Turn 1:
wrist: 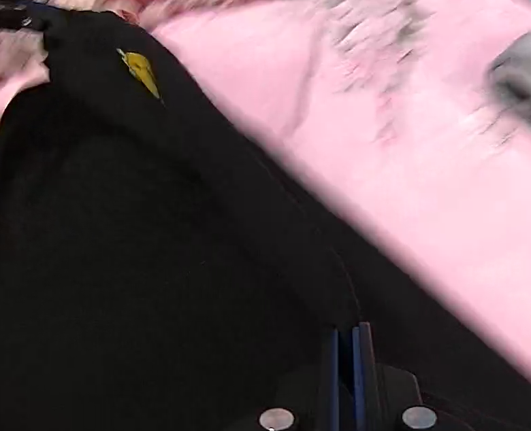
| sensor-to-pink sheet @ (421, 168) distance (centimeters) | 29.2 |
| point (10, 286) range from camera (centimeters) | 23.2 |
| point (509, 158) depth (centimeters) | 28.5 |
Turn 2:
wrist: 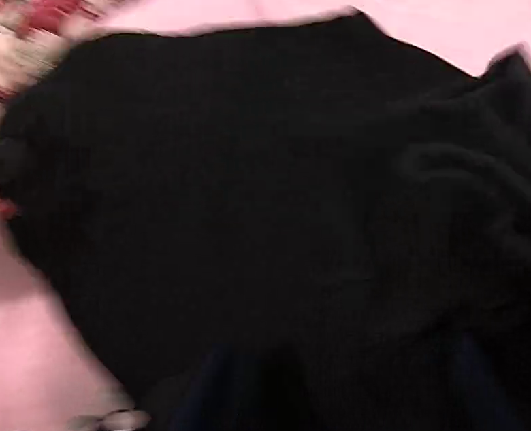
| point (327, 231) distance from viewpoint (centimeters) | 14.5 |
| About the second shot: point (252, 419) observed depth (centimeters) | 11.9 |
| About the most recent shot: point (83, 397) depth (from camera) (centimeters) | 15.6 |
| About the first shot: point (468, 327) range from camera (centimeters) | 20.1 |
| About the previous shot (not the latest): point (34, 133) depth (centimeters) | 29.9 |
